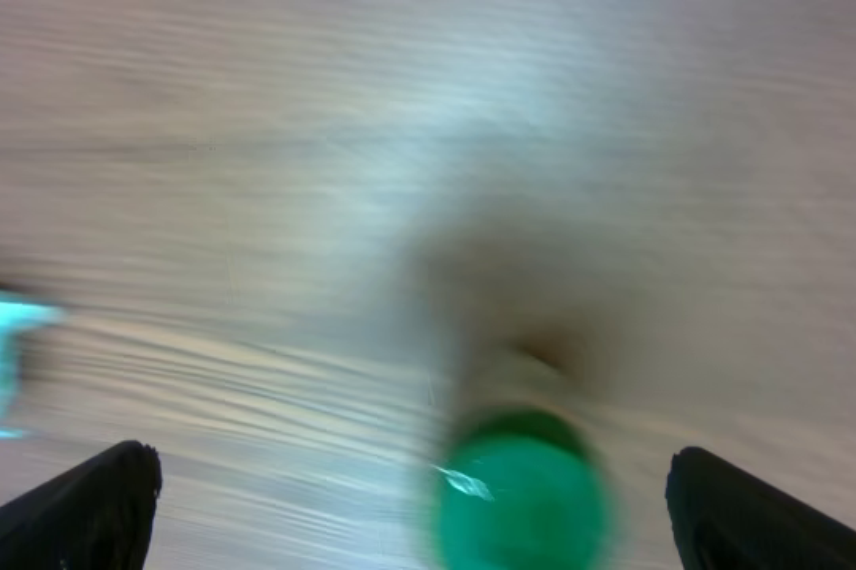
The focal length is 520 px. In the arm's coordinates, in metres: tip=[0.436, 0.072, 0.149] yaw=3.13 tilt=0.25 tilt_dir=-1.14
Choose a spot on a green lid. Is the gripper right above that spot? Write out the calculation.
Green lid: pixel (525, 513)
Spot straight below the gripper: (460, 291)
Offset right in the image ≈ 0.027 m
Offset up in the image ≈ -0.056 m
Image right, in the arm's axes = (cos(yaw), sin(yaw)) = (cos(3.13), sin(3.13)) = (-1.000, 0.012)
Image up, in the arm's axes = (-sin(yaw), cos(yaw)) = (-0.012, -1.000)
Move = offset right * image right + offset up * image up = 0.027 * (-1.000, 0.012) + (-0.056) * (-0.012, -1.000) = (-0.026, 0.056) m
New position = tip + move = (0.436, 0.072) + (-0.026, 0.056) = (0.410, 0.128) m
Distance to move = sqrt((-0.026)^2 + 0.056^2) = 0.062 m
Lined up (within 0.02 m)? 0.062 >= 0.02, so no
